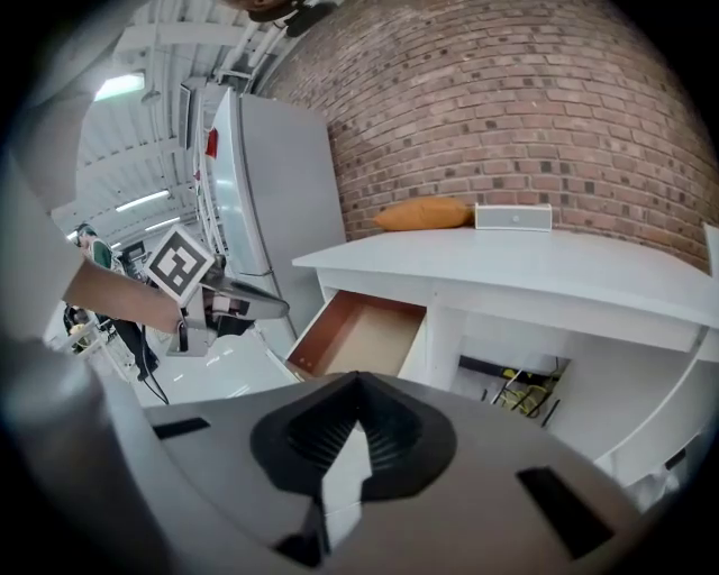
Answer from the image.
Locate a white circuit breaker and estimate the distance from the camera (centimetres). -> I don't see any white circuit breaker in this image.
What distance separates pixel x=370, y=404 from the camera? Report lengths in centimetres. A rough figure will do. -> 9 centimeters
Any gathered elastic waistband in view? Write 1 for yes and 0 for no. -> 0
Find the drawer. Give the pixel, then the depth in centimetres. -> x=361, y=336, 48 centimeters
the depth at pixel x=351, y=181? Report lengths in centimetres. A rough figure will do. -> 89 centimeters
